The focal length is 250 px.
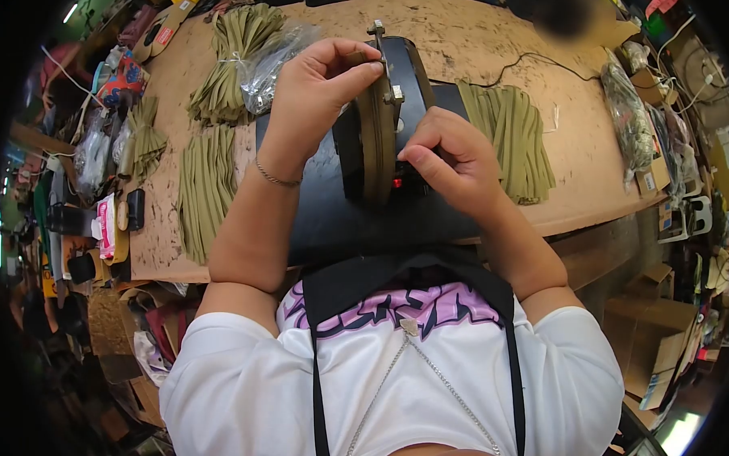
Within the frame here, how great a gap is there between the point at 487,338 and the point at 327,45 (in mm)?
301

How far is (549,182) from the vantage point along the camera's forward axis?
0.408 metres

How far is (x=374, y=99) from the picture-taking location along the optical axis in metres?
0.214

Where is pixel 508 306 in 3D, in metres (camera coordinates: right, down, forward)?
(0.153, 0.085, 0.223)

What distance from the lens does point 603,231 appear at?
59.5 centimetres

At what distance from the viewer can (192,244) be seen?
16.80 inches

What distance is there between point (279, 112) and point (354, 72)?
0.235 ft

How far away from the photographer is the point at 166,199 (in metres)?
0.449

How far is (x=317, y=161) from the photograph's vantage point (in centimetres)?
41.0

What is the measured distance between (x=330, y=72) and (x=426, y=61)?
1.173 ft

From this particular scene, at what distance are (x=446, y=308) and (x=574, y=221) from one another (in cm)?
45.3

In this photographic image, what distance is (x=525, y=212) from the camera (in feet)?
1.339

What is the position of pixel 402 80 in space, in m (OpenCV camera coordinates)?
(0.044, -0.174, 0.255)

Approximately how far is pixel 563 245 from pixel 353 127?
0.775 meters

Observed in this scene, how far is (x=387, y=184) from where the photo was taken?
0.277m

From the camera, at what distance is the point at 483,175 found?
19.4cm

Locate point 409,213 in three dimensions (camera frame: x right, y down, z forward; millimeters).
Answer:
(72, -23, 390)
